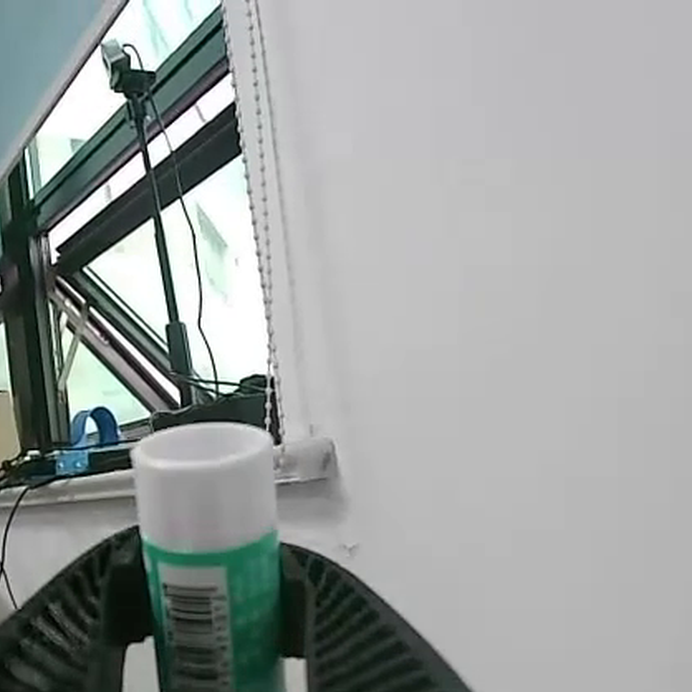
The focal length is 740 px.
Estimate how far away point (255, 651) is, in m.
0.12
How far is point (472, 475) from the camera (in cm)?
52.3
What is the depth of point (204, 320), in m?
0.97
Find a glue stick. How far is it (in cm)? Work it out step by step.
Location: (204, 479)
Opposite edges: (153, 615), (278, 606)
Apparent span = √((278 - 153)² + (615 - 606)²) = 125 px
Actual span ≈ 2.0 cm
Distance = focal length · actual span / apparent span = 740 · 2.0 / 125 = 11.8 cm
